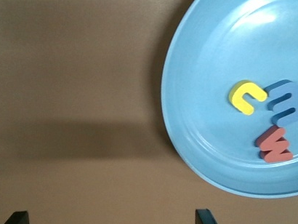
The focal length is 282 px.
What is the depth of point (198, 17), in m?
0.186
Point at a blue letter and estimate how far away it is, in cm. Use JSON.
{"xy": [284, 102], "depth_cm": 22.0}
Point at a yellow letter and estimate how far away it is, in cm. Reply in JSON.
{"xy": [237, 92], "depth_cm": 21.5}
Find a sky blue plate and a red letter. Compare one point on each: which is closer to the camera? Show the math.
Sky blue plate: at (210, 16), depth ≈ 19.2 cm
Red letter: at (275, 145), depth ≈ 23.5 cm
Depths: 19.2 < 23.5
Answer: sky blue plate
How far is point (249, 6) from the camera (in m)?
0.198
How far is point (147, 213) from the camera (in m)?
0.269
